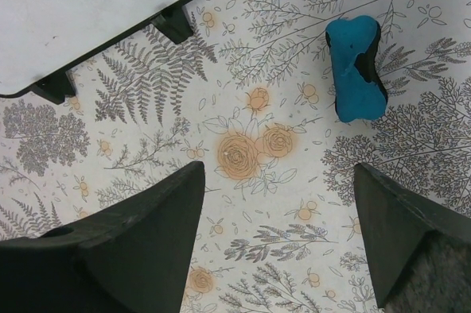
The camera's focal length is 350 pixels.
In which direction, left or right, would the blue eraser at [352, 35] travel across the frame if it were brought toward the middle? left
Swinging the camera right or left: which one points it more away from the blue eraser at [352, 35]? left
